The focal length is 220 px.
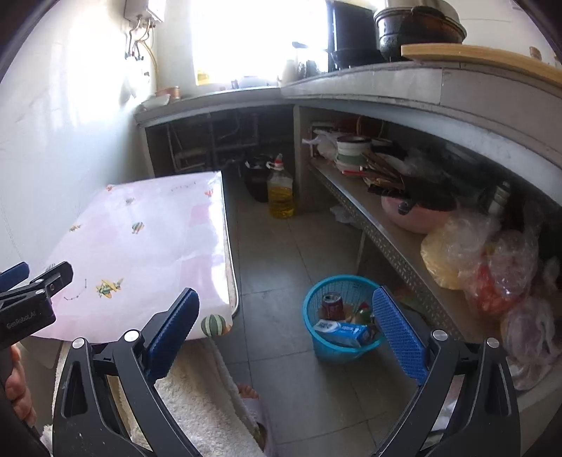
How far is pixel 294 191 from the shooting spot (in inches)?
53.13

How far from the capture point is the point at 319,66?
1.329 m

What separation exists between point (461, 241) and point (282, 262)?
30.34 inches

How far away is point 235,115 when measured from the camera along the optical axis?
135.6 centimetres

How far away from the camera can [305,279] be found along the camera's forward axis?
91.0 cm

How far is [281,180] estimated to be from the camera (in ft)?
4.069

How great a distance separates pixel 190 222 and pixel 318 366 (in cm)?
56.5

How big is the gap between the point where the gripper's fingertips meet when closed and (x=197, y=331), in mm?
164

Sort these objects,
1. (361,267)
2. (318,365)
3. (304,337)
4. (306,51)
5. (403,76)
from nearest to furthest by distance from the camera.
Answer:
1. (403,76)
2. (318,365)
3. (304,337)
4. (361,267)
5. (306,51)

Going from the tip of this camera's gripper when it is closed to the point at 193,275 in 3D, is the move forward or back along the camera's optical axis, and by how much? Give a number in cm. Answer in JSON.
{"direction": "forward", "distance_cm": 16.6}

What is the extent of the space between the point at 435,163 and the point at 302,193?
0.798 m

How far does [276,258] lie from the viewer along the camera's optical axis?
103.0cm

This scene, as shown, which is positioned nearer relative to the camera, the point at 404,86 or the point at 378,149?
the point at 404,86

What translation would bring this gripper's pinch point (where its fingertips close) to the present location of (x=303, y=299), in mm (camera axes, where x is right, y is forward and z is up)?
(60, 694, -232)

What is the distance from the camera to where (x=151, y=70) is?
1081mm

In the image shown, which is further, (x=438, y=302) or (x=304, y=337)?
(x=304, y=337)

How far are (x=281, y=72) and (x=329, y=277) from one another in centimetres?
162.5

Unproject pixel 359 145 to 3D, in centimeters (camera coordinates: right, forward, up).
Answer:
(29.1, 79.4, 35.0)

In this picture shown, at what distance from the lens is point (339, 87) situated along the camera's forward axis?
0.456m

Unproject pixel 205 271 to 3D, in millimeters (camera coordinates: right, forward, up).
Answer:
(-124, 303, -60)

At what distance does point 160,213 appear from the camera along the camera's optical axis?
0.466 m

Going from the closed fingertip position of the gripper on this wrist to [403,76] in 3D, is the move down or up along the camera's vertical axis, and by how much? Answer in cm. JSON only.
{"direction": "up", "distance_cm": 28.5}

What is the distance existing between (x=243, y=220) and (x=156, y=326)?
1278mm

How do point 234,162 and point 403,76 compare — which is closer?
point 403,76

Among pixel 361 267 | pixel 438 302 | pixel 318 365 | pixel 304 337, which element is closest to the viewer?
pixel 438 302

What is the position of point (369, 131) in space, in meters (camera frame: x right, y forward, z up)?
(0.476, 1.105, 0.583)

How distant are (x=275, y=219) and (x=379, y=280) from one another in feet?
2.331
